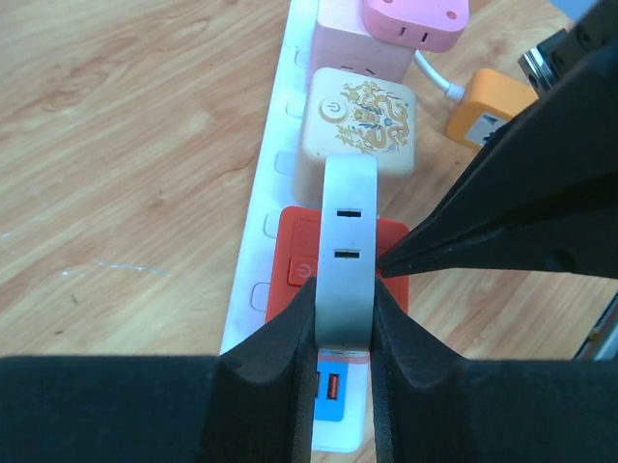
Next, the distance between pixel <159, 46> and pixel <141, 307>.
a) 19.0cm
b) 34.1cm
a) 19.0cm
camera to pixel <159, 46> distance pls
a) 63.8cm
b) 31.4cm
b) 31.4cm
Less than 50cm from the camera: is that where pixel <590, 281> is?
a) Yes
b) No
a) Yes
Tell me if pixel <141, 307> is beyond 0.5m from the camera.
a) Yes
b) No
b) No
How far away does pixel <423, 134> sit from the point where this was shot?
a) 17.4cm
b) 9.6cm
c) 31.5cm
c) 31.5cm
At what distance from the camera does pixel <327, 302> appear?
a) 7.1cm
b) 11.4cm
b) 11.4cm
